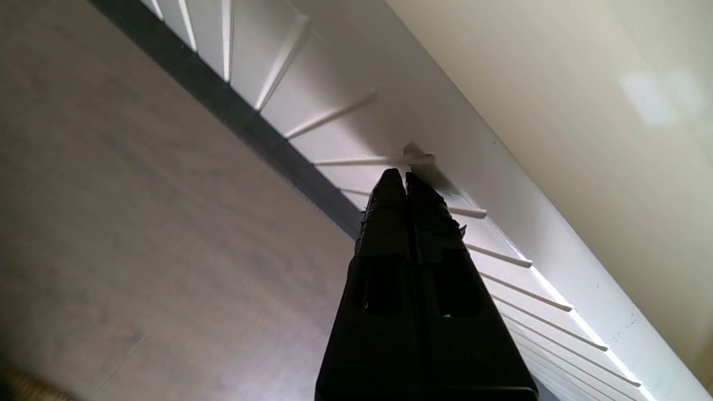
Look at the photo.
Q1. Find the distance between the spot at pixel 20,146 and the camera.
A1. 42 centimetres.

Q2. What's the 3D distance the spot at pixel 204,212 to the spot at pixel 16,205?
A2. 18 centimetres.

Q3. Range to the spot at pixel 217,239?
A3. 48 centimetres.

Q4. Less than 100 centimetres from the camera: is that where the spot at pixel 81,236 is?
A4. Yep.

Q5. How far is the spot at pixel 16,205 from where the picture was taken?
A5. 42 centimetres.

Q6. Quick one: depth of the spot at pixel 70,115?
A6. 43 centimetres.

